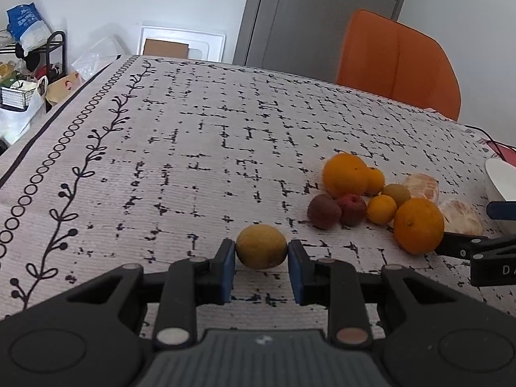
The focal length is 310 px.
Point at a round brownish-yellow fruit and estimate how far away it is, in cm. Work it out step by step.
Pixel: (260, 244)
Edge pixels: (261, 224), (261, 269)
Size in the image = 269 − 224 = 45 px
Physical size ≈ 2.3 cm
Depth = focal length × physical size / size in the image = 310 × 2.3 / 45 = 15.8 cm
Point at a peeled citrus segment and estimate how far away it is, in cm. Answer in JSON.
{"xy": [422, 186], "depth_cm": 26.8}
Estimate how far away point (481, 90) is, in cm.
98.3
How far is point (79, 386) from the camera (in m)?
0.038
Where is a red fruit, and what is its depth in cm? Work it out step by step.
Pixel: (353, 207)
Edge pixels: (349, 194), (355, 225)
Size in the image = √((355 − 349)² + (225 − 194)²) = 32 px
Physical size ≈ 2.3 cm
Depth = focal length × physical size / size in the image = 310 × 2.3 / 32 = 22.3 cm
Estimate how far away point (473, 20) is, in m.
0.984
